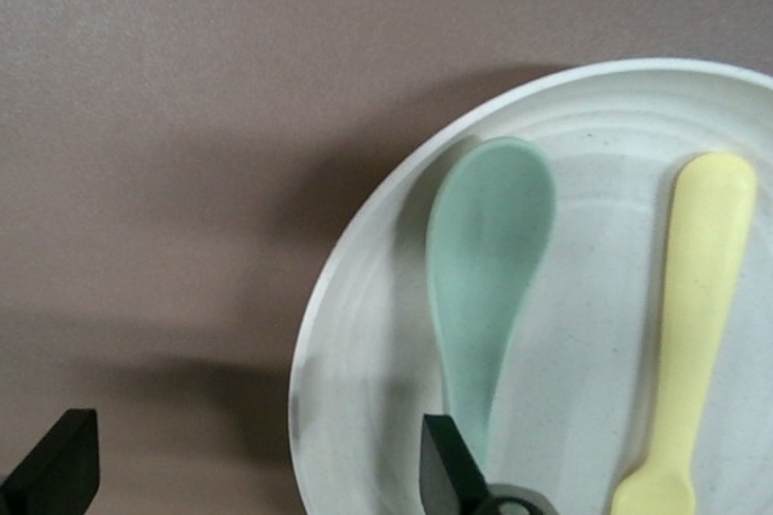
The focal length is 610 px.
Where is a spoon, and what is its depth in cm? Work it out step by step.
Position in the image: (488, 251)
Opposite edges: (443, 392), (515, 138)
Size in pixels = sqrt((515 - 443)**2 + (392 - 138)**2) = 264 px
Real size ~ 8.2 cm
Depth = focal length * real size / size in pixels = 610 * 8.2 / 264 = 18.9 cm
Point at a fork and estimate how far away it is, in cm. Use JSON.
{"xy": [697, 312], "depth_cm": 19.2}
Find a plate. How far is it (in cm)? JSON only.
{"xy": [575, 124], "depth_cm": 18.5}
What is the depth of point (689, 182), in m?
0.19
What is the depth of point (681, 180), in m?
0.19
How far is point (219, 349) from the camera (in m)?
0.20
